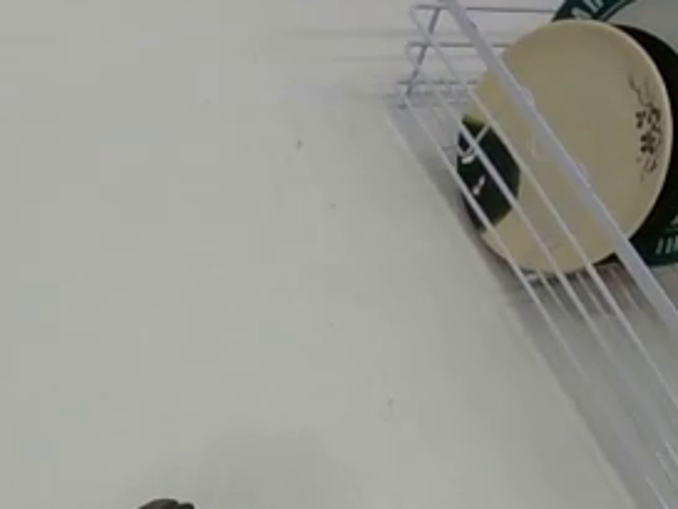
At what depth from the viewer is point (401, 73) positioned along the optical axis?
0.72 metres

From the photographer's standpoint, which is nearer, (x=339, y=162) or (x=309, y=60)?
(x=339, y=162)

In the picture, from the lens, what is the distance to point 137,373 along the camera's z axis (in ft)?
1.58

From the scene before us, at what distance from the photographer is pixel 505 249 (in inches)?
23.70

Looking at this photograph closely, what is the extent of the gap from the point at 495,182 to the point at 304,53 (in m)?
0.17

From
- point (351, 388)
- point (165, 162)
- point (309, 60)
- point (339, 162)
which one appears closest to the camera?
point (351, 388)

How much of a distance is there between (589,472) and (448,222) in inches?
7.41

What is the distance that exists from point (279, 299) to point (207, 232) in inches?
2.12

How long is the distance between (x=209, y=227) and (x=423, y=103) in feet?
0.71

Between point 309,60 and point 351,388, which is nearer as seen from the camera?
point 351,388

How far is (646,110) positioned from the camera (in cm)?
55.6

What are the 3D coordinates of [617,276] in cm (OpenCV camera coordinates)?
(19.1, 1.4, 65.5)

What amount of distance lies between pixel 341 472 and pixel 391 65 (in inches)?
13.46

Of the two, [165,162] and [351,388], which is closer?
[351,388]

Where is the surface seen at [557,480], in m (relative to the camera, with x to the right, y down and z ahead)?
(0.121, 0.125, 0.522)

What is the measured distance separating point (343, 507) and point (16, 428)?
0.15 m

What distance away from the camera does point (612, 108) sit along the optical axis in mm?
573

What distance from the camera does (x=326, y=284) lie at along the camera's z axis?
55.9cm

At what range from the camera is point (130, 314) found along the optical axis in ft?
1.64

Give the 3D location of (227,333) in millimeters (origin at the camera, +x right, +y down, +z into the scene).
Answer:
(-56, 42, 513)

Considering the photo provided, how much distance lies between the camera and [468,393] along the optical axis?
542 millimetres

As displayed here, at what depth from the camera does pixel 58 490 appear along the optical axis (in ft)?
1.41

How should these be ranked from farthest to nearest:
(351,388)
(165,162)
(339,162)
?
(339,162), (165,162), (351,388)
